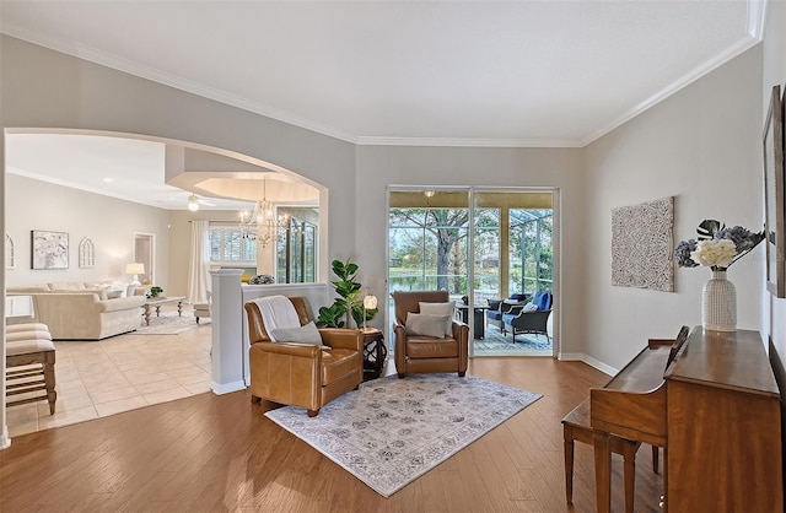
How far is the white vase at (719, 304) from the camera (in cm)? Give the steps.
Edges: (719, 270), (719, 331)
Actual size ≈ 35.2 cm
Apparent size = 331 - 270 = 61 px
Focal length ≈ 370 px
Distance from the camera = focal length · actual size / apparent size = 370 · 35.2 / 61 = 213.5 cm
